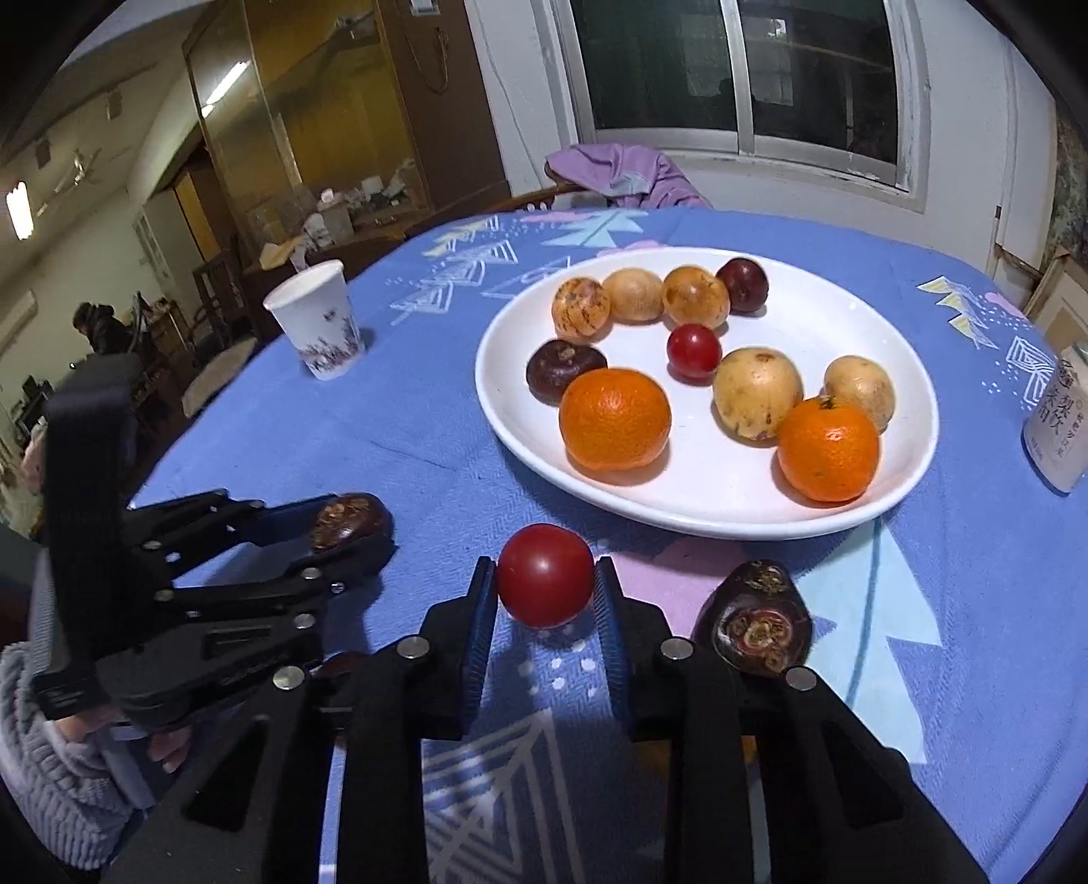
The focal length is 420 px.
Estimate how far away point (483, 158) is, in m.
1.088
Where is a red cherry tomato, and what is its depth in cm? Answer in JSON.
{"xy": [545, 575], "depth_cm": 11.2}
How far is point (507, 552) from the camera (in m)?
0.120
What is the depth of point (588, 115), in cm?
105.2
